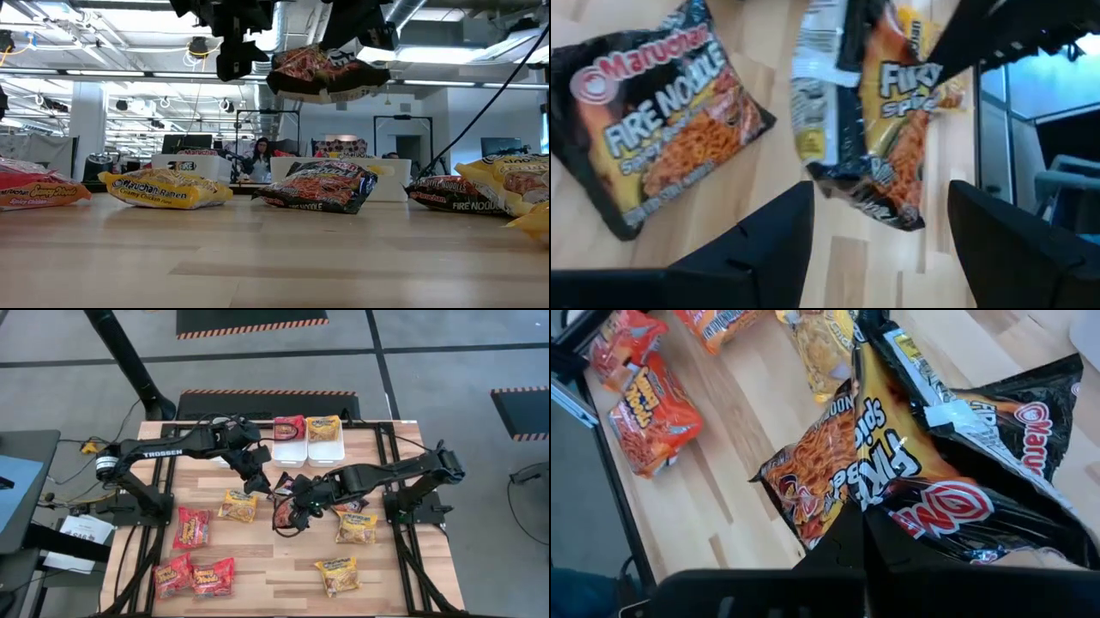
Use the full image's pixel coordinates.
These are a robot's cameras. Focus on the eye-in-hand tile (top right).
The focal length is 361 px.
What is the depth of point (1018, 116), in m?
2.315
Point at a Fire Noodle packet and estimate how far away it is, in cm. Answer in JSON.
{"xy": [644, 110], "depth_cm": 22.8}
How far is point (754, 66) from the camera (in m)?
0.342
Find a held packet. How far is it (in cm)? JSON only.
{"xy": [874, 98], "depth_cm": 16.0}
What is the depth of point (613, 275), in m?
0.035
